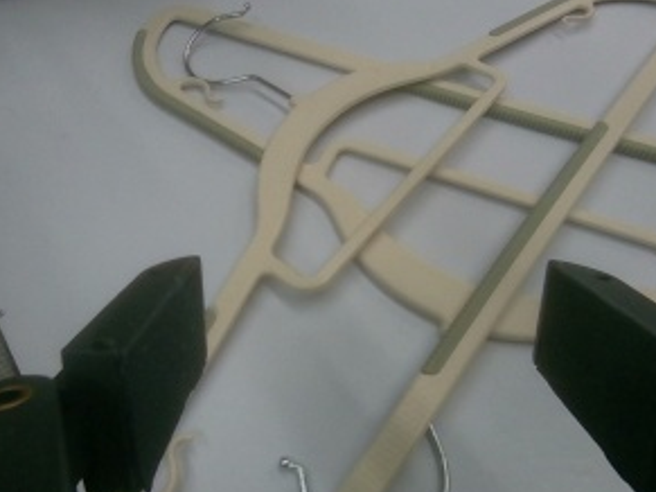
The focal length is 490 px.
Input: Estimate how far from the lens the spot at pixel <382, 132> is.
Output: 23.4 cm
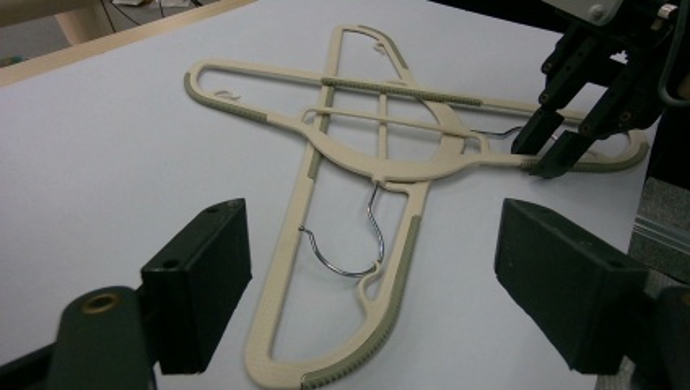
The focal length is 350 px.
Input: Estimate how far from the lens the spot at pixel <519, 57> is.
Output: 40.5 cm
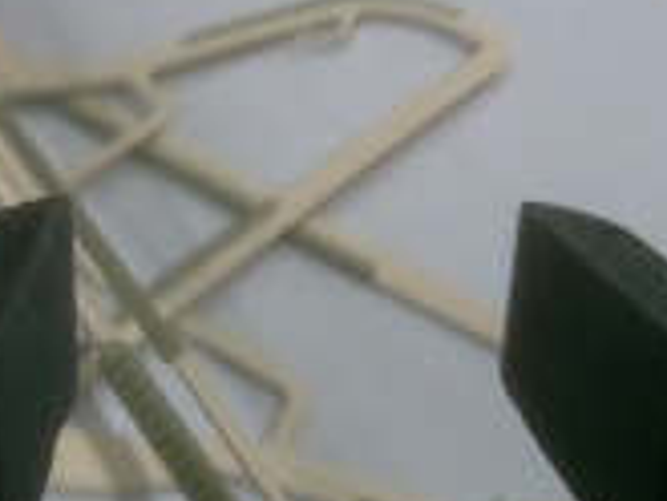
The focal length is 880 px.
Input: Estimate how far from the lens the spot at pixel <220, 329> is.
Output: 27.2 cm
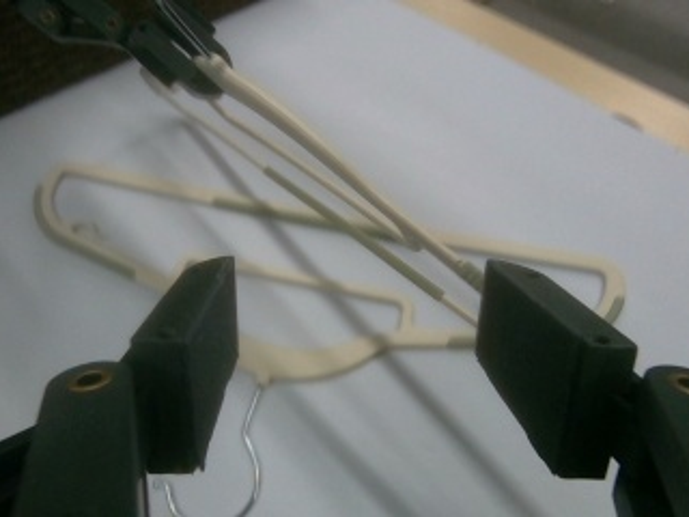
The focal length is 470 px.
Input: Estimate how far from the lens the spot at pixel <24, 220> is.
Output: 32.1 cm
